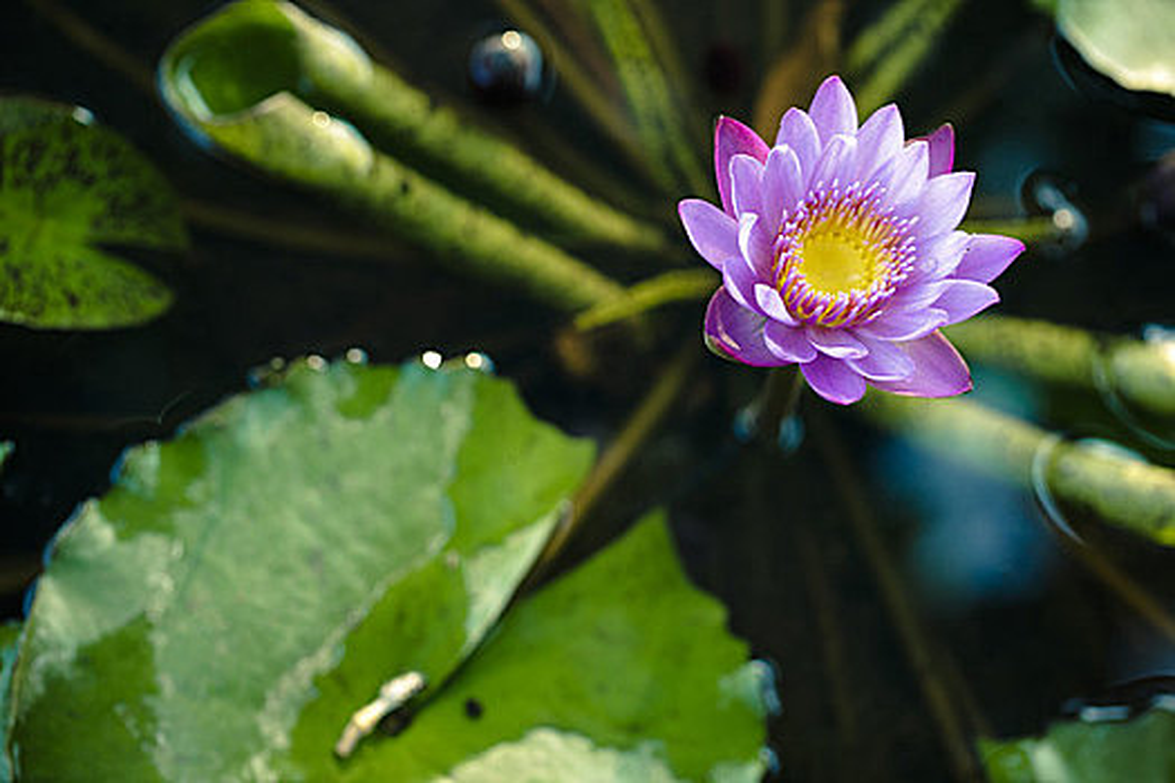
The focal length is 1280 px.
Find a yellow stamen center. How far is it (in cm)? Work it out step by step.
Pixel: (840, 260)
Edges: (800, 251), (882, 271)
Span in the image = √((882 − 800)² + (271 − 251)²) = 84 px
True span ≈ 2.6 cm
Depth = focal length × true span ÷ span in the image = 1280 × 2.6 ÷ 84 = 39.6 cm
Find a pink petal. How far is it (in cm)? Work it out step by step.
Pixel: (932, 370)
Edges: (873, 383), (965, 363)
Span in the image = √((965 − 873)² + (383 − 363)²) = 94 px
True span ≈ 2.8 cm
Depth = focal length × true span ÷ span in the image = 1280 × 2.8 ÷ 94 = 38.1 cm
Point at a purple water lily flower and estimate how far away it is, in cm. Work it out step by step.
Pixel: (844, 251)
Edges: (719, 130), (970, 376)
Span in the image = √((970 − 719)² + (376 − 130)²) = 351 px
True span ≈ 10.5 cm
Depth = focal length × true span ÷ span in the image = 1280 × 10.5 ÷ 351 = 38.3 cm
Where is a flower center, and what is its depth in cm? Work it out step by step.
Pixel: (842, 256)
Edges: (804, 321), (876, 189)
Span in the image = √((876 − 804)² + (321 − 189)²) = 150 px
True span ≈ 4.6 cm
Depth = focal length × true span ÷ span in the image = 1280 × 4.6 ÷ 150 = 39.3 cm
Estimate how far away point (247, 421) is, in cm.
44.3
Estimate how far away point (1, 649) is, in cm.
43.1
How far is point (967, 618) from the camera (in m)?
0.566
